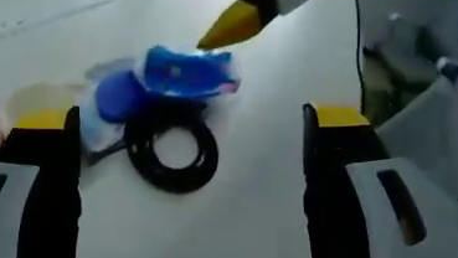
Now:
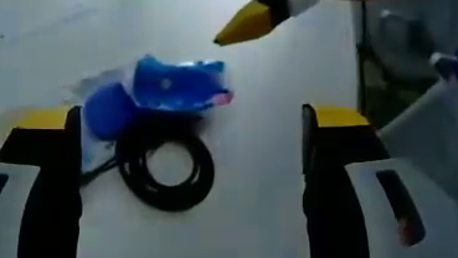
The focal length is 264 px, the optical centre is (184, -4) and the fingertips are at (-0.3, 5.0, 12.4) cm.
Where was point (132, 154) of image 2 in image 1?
[139, 137]
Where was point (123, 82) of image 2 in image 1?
[134, 69]
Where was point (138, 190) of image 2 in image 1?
[145, 171]
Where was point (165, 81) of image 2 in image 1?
[175, 69]
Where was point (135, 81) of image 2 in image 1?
[145, 68]
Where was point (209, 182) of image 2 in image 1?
[213, 167]
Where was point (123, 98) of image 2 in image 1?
[133, 84]
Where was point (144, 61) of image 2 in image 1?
[155, 50]
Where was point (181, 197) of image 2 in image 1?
[186, 180]
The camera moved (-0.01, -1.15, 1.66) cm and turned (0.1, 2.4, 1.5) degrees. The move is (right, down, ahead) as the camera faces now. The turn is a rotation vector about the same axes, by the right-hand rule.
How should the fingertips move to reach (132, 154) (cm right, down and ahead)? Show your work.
Same point in image 1: (139, 137)
Lens distortion: too large to triangulate
Depth ≈ 24.9 cm
Right of the camera ≈ -5.8 cm
Down from the camera ≈ 17.3 cm
From the fingertips = (right, down, depth) - fingertips = (-5.8, 17.3, 24.9) - (-0.3, 5.0, 12.4) = (-5.5, 12.3, 12.5) cm
Between the fingers? no
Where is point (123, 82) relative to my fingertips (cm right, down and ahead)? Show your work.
Same point in image 1: (134, 69)
Lens distortion: too large to triangulate
Depth ≈ 35.9 cm
Right of the camera ≈ -8.8 cm
Down from the camera ≈ 12.3 cm
From the fingertips = (right, down, depth) - fingertips = (-8.8, 12.3, 35.9) - (-0.3, 5.0, 12.4) = (-8.5, 7.3, 23.5) cm
Between the fingers? no
